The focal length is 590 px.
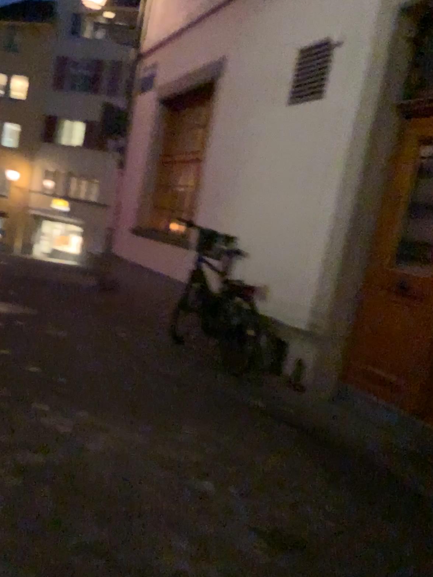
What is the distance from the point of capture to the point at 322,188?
4.40 m

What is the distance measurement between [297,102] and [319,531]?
3449 millimetres

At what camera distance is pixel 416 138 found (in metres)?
4.15

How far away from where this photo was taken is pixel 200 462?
9.86 ft

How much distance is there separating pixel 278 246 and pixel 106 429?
2244mm

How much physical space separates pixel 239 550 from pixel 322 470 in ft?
3.50

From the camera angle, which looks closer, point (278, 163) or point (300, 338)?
point (300, 338)

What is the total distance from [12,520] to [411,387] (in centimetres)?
274

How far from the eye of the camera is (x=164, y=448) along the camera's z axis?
310 cm

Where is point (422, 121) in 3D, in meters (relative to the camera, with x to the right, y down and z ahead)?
(1.40, -1.14, 4.13)

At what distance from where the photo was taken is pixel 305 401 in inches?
170

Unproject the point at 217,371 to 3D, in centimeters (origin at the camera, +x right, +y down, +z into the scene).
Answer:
(1, 68, 485)

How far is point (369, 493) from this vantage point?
118 inches

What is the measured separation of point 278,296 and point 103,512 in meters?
2.68

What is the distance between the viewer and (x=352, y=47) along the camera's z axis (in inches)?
171

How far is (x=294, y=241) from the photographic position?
465cm

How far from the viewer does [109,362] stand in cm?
455

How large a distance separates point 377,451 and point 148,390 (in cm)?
155

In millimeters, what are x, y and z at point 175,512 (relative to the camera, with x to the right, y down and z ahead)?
(-170, 932, 2440)
